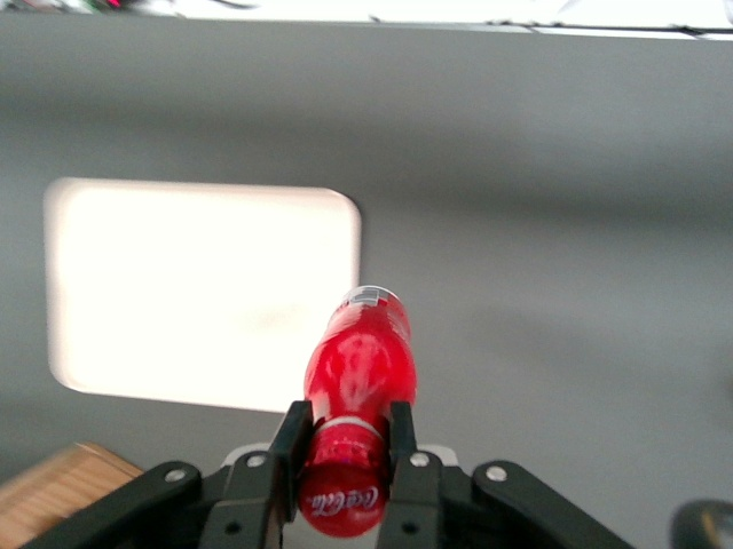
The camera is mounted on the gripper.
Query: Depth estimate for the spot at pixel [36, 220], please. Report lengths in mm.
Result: 534
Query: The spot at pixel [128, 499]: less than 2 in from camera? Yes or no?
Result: no
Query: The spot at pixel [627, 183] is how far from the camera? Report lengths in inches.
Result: 18.5
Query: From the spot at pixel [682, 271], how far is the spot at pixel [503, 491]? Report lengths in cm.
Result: 49.2
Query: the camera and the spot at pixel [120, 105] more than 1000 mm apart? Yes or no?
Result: no
